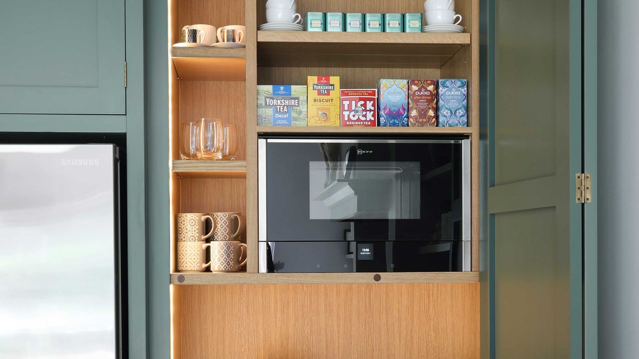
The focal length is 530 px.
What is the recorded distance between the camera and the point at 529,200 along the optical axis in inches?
47.2

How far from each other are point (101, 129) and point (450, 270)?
108 centimetres

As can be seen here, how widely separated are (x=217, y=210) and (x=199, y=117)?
334 millimetres

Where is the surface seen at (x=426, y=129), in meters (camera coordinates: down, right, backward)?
(-0.15, 0.32, -1.56)

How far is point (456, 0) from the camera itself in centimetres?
170

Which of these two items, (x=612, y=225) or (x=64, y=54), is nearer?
(x=612, y=225)

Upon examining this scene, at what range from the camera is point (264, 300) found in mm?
1854

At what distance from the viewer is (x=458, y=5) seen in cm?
169

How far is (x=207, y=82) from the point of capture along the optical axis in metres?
1.87

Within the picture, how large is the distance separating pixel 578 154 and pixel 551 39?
262 millimetres

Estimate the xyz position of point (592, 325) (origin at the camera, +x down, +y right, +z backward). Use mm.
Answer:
(276, 514, -996)

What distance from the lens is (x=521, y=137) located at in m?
1.26

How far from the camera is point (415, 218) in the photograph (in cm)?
155

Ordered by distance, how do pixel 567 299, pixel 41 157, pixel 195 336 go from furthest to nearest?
pixel 195 336 → pixel 41 157 → pixel 567 299

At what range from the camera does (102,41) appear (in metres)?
1.48

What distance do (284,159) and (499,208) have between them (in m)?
0.61

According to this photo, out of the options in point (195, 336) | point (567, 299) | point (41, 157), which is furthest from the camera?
point (195, 336)

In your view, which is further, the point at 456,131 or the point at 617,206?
the point at 456,131

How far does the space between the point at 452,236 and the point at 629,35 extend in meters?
0.69

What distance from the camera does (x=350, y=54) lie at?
1.70 meters

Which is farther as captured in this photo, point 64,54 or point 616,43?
point 64,54

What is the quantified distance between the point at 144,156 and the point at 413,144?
77 centimetres

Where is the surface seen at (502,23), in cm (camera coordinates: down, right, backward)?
(-41, 49, -140)
